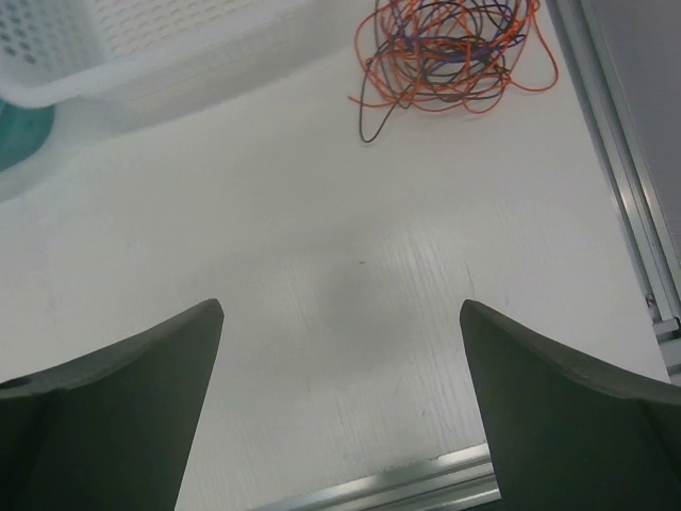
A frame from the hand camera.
Which is the far one, point (204, 309) or point (444, 51)?
Answer:
point (444, 51)
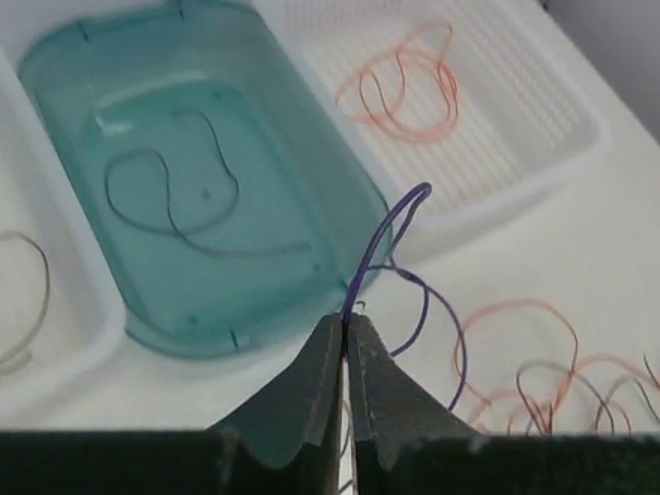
Which is the far one, point (627, 99) or point (266, 185)?
Answer:
point (627, 99)
